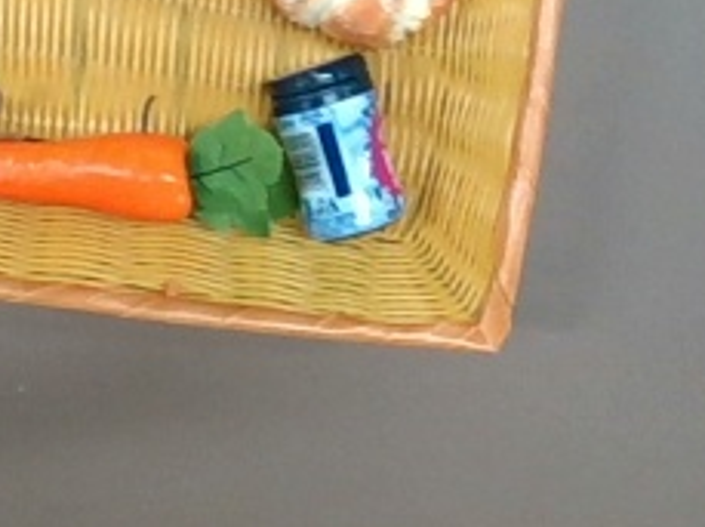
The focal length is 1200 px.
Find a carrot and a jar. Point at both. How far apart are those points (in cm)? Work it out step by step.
Carrot: at (130, 177), depth ≈ 54.8 cm
Jar: at (324, 106), depth ≈ 53.0 cm
Offset in the image plane ≈ 9.3 cm
Depth offset = 54.8 − 53.0 = 1.8 cm
Distance = √(offset in the image plane² + depth offset²) = √(9.3² + 1.8²) = 9.5 cm
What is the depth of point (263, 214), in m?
0.551
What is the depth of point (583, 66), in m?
0.570
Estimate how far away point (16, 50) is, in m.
0.565
